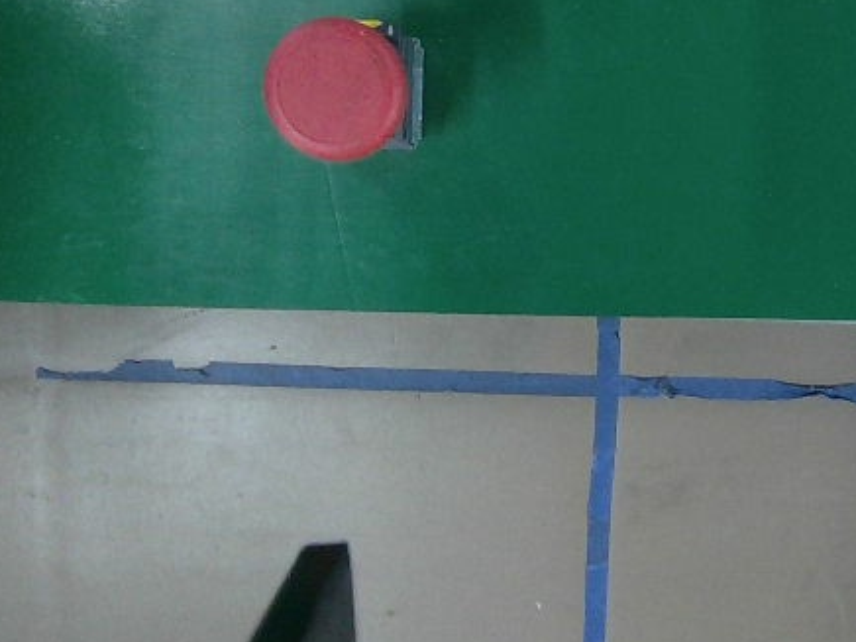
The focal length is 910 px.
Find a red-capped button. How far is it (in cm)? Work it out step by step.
Location: (336, 81)
Endpoints: (266, 89), (409, 89)
Size in pixels = 409 - 266 = 143 px
True size ≈ 4.0 cm
Depth = focal length × true size / size in pixels = 910 × 4.0 / 143 = 25.5 cm
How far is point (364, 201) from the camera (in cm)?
32.2
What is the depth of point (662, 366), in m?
0.406
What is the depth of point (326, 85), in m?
0.256
